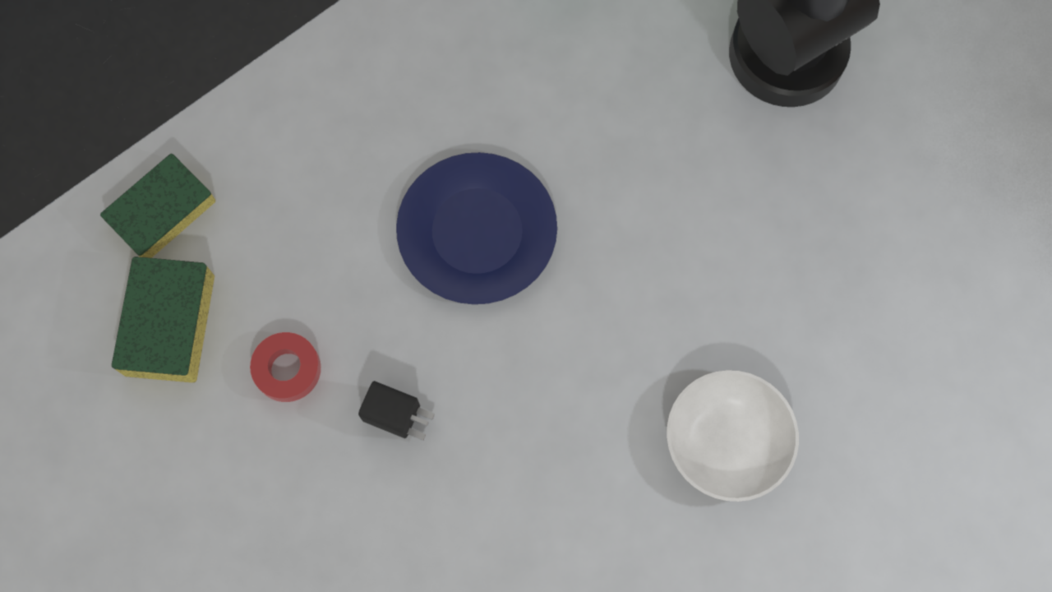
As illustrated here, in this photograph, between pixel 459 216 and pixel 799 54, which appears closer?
pixel 799 54

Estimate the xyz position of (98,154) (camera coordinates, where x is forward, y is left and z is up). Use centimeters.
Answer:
(207.3, 73.4, 24.3)

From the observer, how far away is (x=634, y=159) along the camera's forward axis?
127.0cm

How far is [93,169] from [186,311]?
39.41 inches

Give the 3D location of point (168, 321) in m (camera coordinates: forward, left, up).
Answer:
(1.177, 0.349, -0.024)

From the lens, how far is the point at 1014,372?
120.6 cm

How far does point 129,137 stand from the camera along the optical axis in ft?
6.830

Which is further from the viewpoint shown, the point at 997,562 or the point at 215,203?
the point at 215,203

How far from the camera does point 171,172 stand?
1235 millimetres

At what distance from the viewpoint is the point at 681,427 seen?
1.176 m

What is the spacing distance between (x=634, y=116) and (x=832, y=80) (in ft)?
0.681

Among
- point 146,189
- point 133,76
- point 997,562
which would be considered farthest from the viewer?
point 133,76

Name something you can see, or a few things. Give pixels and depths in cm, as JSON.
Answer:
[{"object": "charger", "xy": [393, 411], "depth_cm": 114.8}]

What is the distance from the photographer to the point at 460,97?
50.75 inches

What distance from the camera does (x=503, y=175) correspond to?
4.107 ft

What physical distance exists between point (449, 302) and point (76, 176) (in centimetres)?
110.4

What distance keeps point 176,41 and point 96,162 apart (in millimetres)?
259

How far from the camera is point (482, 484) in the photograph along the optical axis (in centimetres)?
117.2
